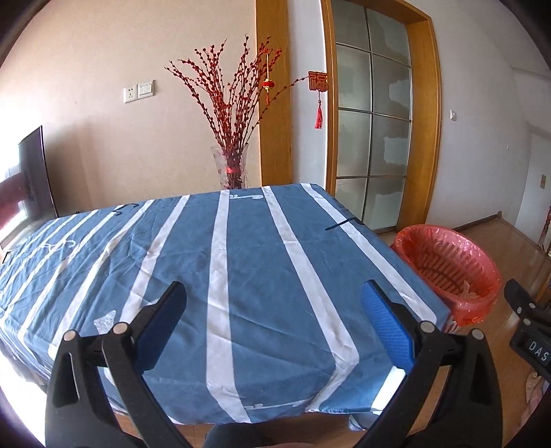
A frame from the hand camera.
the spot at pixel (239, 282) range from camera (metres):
0.290
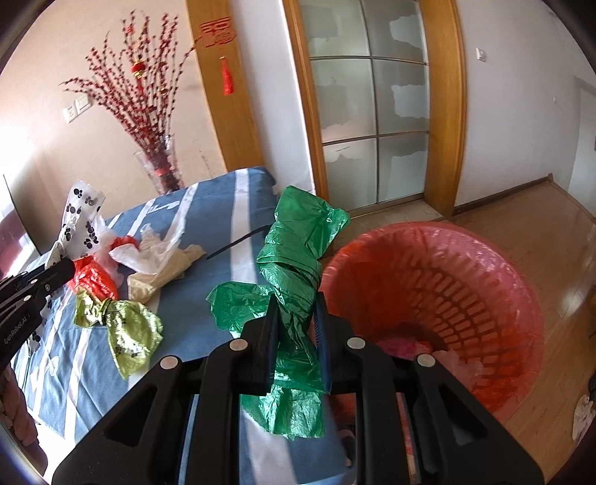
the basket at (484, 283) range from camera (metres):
0.243
